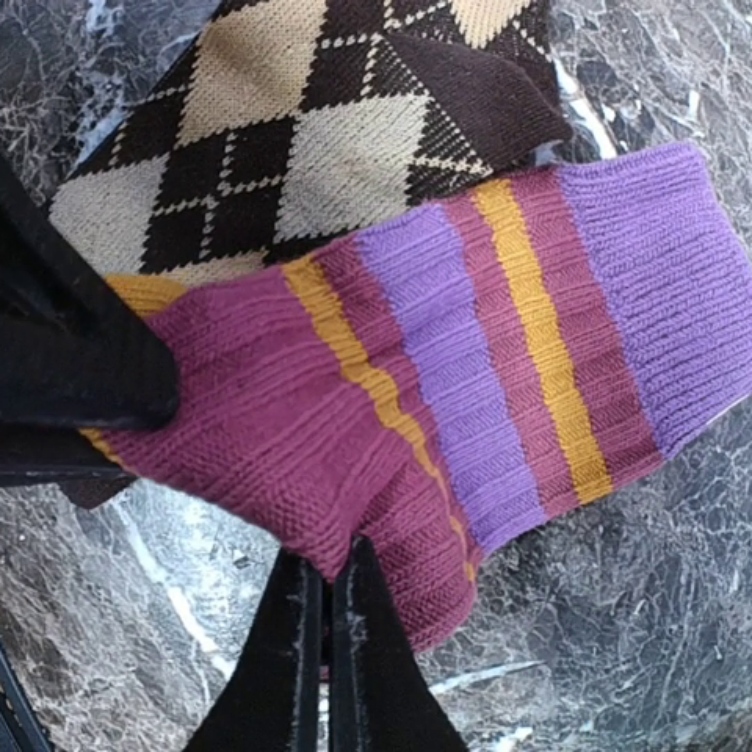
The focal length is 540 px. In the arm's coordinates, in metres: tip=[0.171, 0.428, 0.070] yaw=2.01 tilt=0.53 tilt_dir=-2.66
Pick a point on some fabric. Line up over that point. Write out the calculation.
Fabric: at (433, 384)
Where the gripper would land: (328, 474)
Error right in the image: about 0.025 m
Error up in the image: about 0.025 m
Image right, in the arm's axes = (cos(yaw), sin(yaw)) = (cos(2.01), sin(2.01)) = (-0.425, 0.905)
Image up, in the arm's axes = (-sin(yaw), cos(yaw)) = (-0.905, -0.425)
Move = error right * image right + error up * image up = 0.025 * (-0.425, 0.905) + 0.025 * (-0.905, -0.425) = (-0.033, 0.012) m
Target = tip + move = (0.171, 0.428) + (-0.033, 0.012) = (0.138, 0.440) m
Length of the move = sqrt((-0.033)^2 + 0.012^2) = 0.035 m
Lined up already (within 0.02 m)? 0.035 >= 0.02, so no
